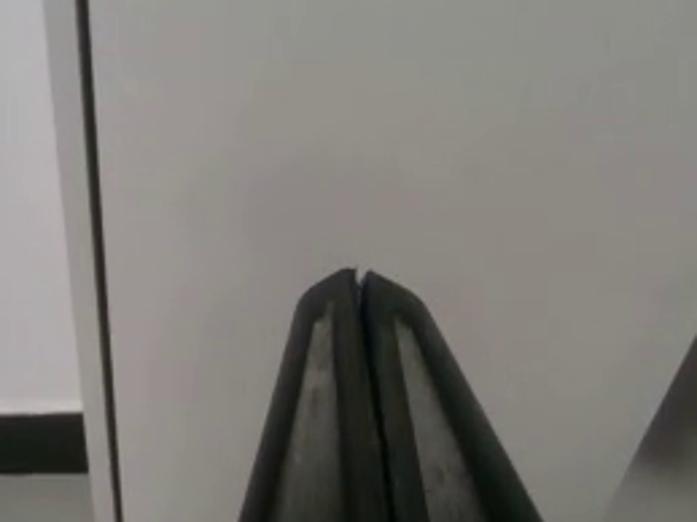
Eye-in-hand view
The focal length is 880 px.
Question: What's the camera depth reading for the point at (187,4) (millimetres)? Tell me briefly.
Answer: Measured from the camera, the point at (187,4) is 212mm away.

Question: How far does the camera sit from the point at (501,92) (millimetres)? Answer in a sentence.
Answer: The distance from the camera to the point at (501,92) is 244mm.

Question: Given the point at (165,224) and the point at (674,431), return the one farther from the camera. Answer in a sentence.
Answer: Measured from the camera, the farther of the point at (165,224) and the point at (674,431) is the point at (674,431).

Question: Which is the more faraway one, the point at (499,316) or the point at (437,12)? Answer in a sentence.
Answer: Between the point at (499,316) and the point at (437,12), the one lying at greater depth is the point at (499,316).

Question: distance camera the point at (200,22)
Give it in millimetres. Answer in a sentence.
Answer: Looking through the camera, the point at (200,22) is about 215mm away.

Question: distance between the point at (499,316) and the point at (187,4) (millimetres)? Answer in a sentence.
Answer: The segment joining the point at (499,316) and the point at (187,4) has a length of 142mm.

